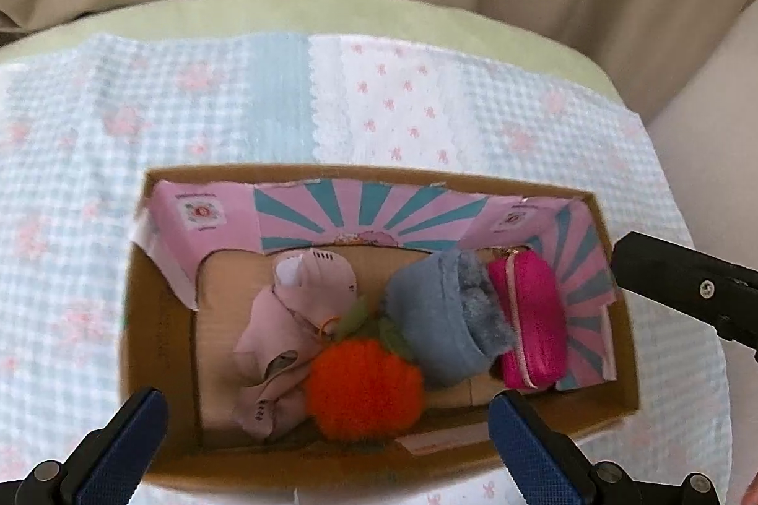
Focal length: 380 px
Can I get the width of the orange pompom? 7.4 cm
